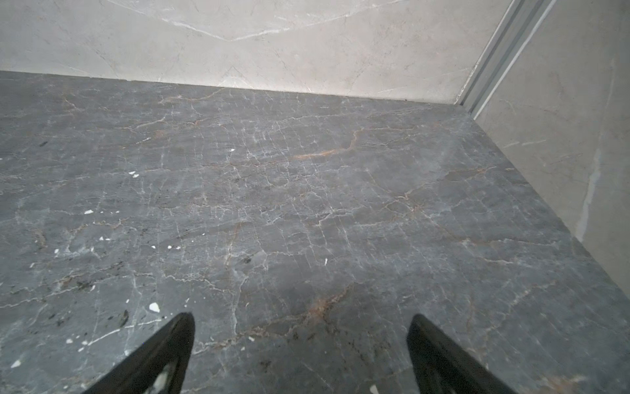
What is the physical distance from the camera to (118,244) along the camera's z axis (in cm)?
19.1

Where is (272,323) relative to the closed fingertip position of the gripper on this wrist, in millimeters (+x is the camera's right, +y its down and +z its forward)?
(-21, 36, 65)

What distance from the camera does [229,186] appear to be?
0.240 m

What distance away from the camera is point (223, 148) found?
0.918ft

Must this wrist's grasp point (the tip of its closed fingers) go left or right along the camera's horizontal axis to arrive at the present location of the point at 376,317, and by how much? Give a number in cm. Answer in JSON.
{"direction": "right", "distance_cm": 5.7}

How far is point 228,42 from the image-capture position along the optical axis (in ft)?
1.191

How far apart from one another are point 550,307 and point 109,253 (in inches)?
14.37

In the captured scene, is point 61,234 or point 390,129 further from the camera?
point 390,129

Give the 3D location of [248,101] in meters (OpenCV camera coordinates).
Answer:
(-0.087, -0.143, 0.355)

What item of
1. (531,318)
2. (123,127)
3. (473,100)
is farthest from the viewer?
(473,100)

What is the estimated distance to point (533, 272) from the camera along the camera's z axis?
19.6 centimetres

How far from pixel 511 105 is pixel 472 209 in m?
0.240

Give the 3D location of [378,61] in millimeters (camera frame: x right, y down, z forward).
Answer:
(130, -215, 376)

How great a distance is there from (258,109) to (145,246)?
0.769ft

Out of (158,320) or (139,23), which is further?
(139,23)

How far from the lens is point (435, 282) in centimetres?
18.6

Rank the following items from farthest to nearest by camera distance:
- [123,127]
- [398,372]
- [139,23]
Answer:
[139,23], [123,127], [398,372]

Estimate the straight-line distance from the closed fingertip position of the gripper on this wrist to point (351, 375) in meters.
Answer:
0.083

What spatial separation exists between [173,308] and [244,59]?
36.8cm

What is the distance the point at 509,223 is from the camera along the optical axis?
0.229 meters

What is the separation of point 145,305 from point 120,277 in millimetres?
34

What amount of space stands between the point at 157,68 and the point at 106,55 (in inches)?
3.20

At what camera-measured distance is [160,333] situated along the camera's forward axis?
77 millimetres

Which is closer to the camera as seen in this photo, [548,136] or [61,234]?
[61,234]

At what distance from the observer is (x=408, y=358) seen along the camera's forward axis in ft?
0.495

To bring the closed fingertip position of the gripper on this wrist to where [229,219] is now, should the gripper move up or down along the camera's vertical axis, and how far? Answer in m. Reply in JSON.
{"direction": "up", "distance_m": 0.030}

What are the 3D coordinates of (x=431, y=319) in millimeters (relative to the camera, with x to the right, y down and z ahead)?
(98, 87, 167)
